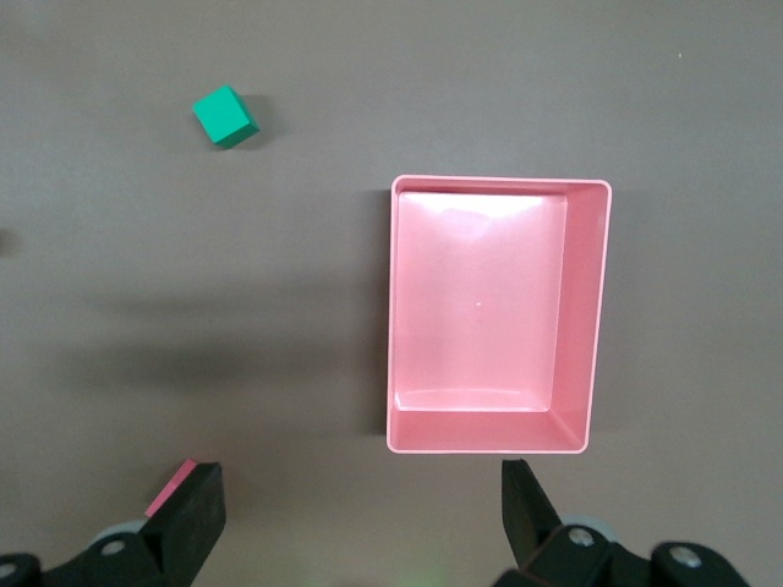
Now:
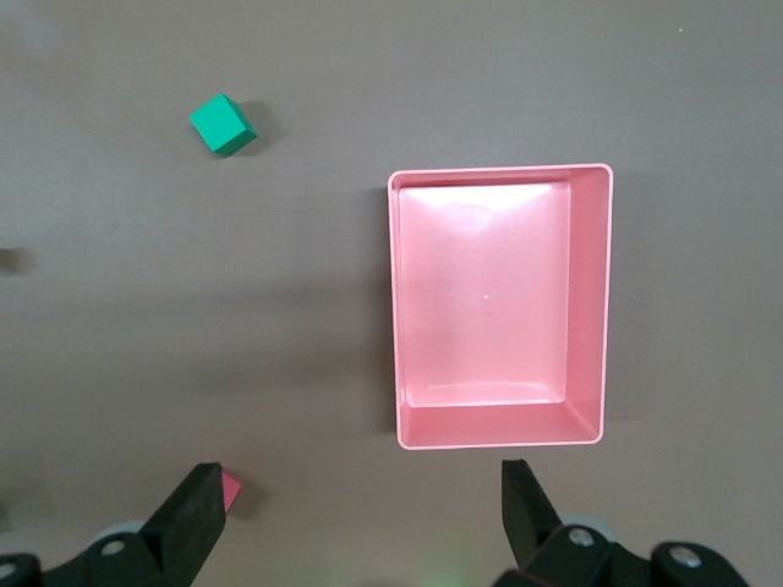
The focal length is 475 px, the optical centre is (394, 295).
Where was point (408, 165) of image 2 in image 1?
[409, 169]
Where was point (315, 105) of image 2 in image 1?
[319, 103]
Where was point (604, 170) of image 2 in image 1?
[604, 187]
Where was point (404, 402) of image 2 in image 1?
[394, 405]
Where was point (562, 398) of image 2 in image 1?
[547, 407]
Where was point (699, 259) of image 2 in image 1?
[685, 278]
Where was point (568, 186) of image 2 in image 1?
[565, 200]
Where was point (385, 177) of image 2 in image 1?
[389, 180]
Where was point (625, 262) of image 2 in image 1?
[616, 277]
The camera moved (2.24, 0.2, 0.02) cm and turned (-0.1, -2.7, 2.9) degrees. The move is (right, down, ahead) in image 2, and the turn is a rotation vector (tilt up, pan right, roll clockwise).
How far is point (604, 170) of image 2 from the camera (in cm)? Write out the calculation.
Same point in image 1: (604, 187)
Lens distortion: small
With the camera's turn undone = (604, 187) rotated by (0.1, 2.7, -2.9) degrees = (625, 172)
Shift in x = 625 - 604 = 21 px
Pixels from centre = 625 - 394 = 231 px
Depth = (focal length * move right - pixels from centre * move ahead) / shift = (475 * 2.24 - 231 * 0.02) / 21 = (1064 - 4.62) / 21 = 1059.38 / 21 = 50.4 cm
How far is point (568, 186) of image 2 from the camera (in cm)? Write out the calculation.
Same point in image 1: (565, 200)
Lens distortion: small
With the camera's turn undone = (565, 200) rotated by (0.1, 2.7, -2.9) degrees = (586, 188)
Shift in x = 586 - 568 = 18 px
Pixels from centre = 586 - 394 = 192 px
Depth = (focal length * move right - pixels from centre * move ahead) / shift = (475 * 2.24 - 192 * 0.02) / 18 = (1064 - 3.84) / 18 = 1060.16 / 18 = 58.9 cm
